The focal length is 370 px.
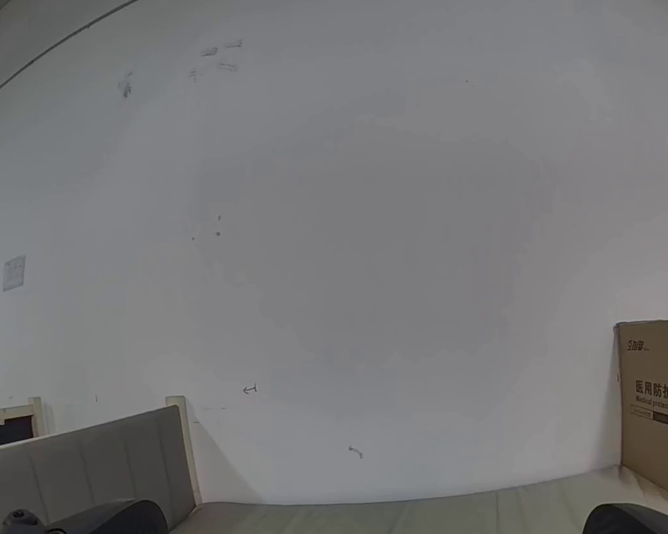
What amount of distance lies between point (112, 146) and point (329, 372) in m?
1.408

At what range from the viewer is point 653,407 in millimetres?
739

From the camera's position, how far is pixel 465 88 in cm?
124.4

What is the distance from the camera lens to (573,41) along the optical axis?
3.995 ft

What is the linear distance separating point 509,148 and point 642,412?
39.09 inches

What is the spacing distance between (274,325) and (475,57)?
1281mm

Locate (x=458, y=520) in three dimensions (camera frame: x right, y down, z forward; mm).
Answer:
(319, 661, 767)

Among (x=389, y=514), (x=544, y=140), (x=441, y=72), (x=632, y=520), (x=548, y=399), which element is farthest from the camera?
(x=441, y=72)

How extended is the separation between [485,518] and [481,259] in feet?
2.562

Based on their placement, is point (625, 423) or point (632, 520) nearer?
point (632, 520)

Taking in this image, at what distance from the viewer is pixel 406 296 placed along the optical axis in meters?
1.129

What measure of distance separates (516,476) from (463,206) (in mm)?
907

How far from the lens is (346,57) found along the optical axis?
1.360 meters

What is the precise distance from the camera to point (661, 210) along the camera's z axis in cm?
102.2

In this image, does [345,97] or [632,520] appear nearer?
[632,520]

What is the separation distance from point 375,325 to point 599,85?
4.458 ft

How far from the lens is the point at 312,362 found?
1.136 meters

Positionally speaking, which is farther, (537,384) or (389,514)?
(537,384)

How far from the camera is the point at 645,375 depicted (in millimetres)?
800

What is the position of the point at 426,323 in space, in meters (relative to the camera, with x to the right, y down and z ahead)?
(0.285, 0.173, 1.101)

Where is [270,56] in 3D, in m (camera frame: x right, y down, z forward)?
(-0.285, -0.907, 1.427)

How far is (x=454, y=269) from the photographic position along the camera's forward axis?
3.675 feet

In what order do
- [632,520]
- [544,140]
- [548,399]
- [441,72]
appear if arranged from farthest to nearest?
1. [441,72]
2. [544,140]
3. [548,399]
4. [632,520]
